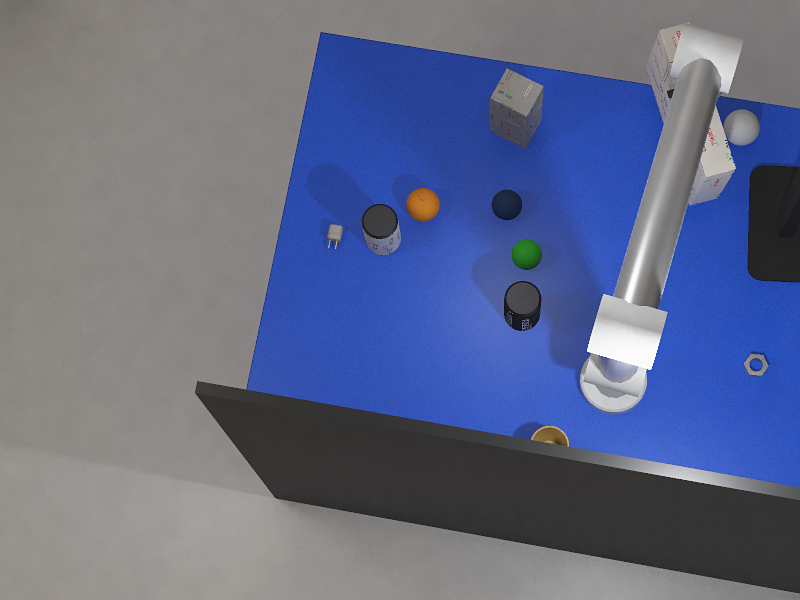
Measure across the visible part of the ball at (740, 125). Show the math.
Real size ~ 6.4 cm
Opposite edges: (729, 114), (753, 139)
Size in pixels = sqrt((753 - 729)**2 + (139 - 114)**2) = 35 px
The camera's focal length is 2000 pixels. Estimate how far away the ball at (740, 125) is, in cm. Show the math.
Depth = focal length * real size / size in pixels = 2000 * 6.4 / 35 = 365.7 cm
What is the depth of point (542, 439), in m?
3.602
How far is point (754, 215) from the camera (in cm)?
369.3
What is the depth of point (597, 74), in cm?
459.7
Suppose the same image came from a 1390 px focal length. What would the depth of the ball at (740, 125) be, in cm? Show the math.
Depth = focal length * real size / size in pixels = 1390 * 6.4 / 35 = 254.2 cm
